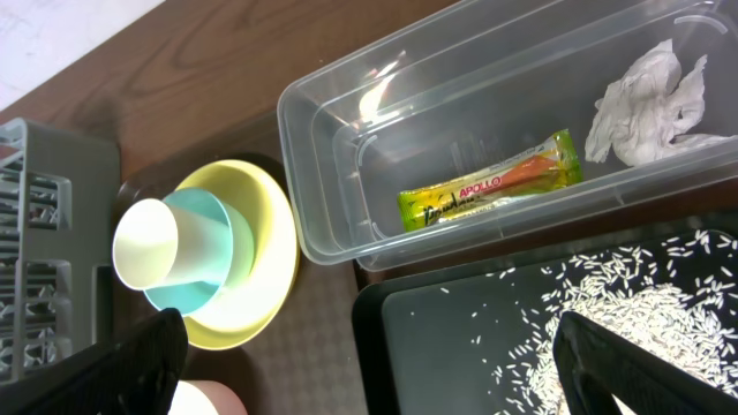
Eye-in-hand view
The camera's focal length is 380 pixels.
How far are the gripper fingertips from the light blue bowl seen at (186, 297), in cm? 31.5 cm
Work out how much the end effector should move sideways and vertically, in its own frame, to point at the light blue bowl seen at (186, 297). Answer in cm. Left 17.2 cm, then down 15.5 cm
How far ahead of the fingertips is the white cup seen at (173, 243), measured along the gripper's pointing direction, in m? 0.187 m
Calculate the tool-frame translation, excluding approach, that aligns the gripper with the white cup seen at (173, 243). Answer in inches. Left 6.1 in, then down 3.2 in
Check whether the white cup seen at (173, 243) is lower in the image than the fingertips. No
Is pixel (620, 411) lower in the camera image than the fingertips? Yes
